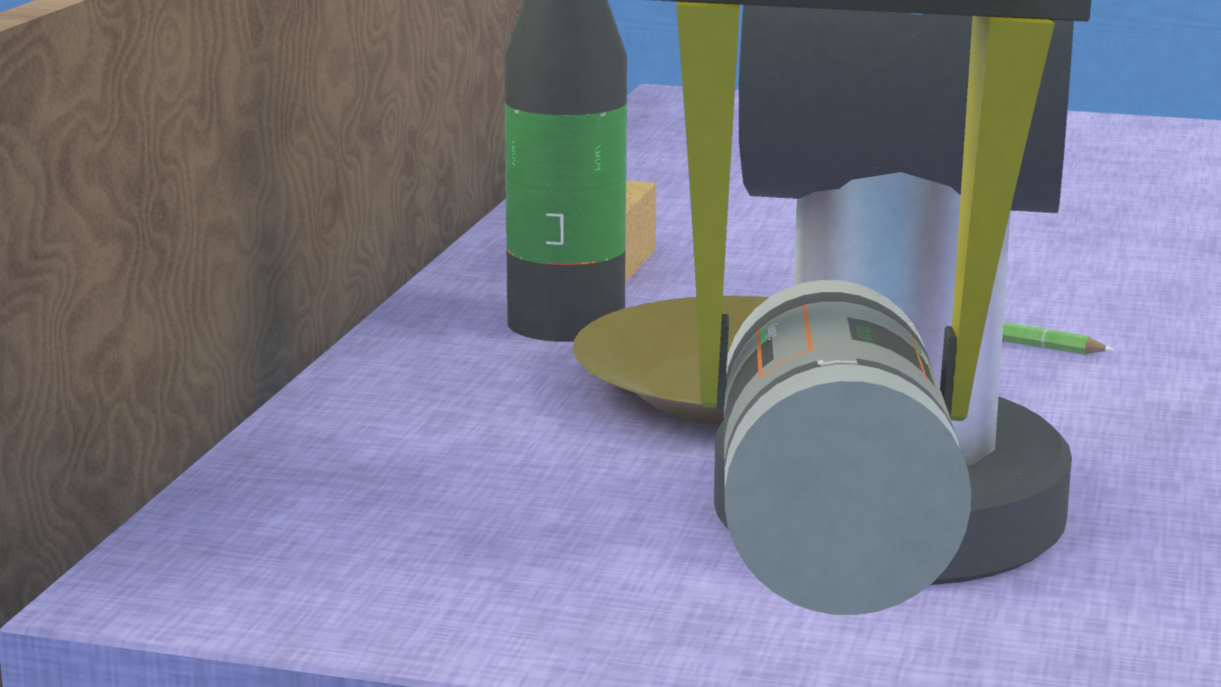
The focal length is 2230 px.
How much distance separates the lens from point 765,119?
81.1cm

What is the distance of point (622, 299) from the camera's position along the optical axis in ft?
3.68

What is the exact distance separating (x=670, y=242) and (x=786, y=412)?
0.77 m

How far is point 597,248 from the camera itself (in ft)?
3.60

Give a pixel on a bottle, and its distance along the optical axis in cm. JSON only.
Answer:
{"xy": [840, 452], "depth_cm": 50.5}

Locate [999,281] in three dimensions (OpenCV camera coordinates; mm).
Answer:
(149, -24, 852)

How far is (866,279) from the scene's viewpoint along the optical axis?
2.740 ft

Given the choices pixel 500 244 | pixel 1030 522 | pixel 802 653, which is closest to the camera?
pixel 802 653

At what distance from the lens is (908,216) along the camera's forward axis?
82.3 cm

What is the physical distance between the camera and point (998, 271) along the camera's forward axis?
84.9 cm

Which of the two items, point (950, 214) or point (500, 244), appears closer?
point (950, 214)

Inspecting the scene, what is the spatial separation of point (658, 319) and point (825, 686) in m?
0.35

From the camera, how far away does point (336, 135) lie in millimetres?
1232

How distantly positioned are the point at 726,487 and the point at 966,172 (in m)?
0.12

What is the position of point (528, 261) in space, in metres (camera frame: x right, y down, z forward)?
(-0.041, -0.040, 1.100)

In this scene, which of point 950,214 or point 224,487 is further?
point 224,487

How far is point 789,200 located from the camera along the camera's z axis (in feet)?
4.46

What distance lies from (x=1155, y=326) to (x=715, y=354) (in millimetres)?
616
